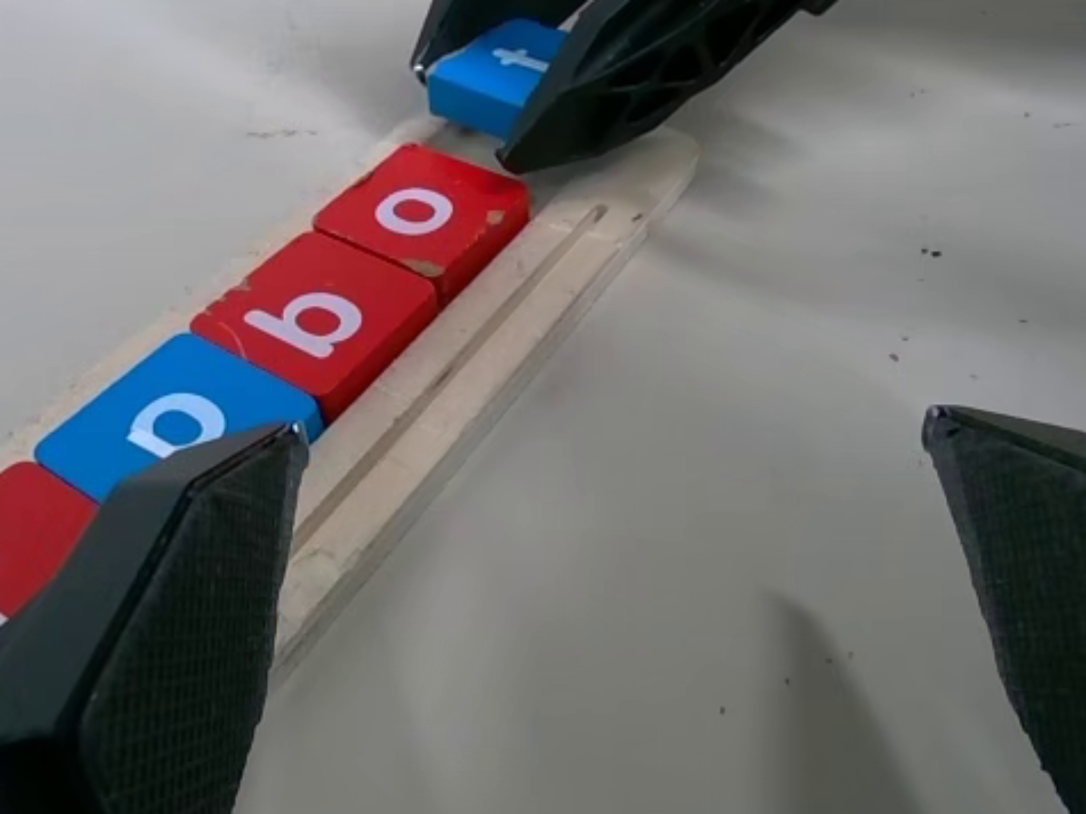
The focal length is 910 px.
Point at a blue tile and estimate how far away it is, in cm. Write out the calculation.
Location: (190, 394)
Edges: (38, 447), (275, 378)
Size in pixels = sqrt((275 - 38)**2 + (447 - 378)**2) = 247 px
Actual size ~ 3.6 cm
Depth = focal length * actual size / size in pixels = 910 * 3.6 / 247 = 13.3 cm
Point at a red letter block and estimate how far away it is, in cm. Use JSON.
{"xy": [430, 211], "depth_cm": 17.4}
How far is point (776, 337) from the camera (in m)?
0.162
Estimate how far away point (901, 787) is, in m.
0.109
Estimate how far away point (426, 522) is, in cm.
13.6
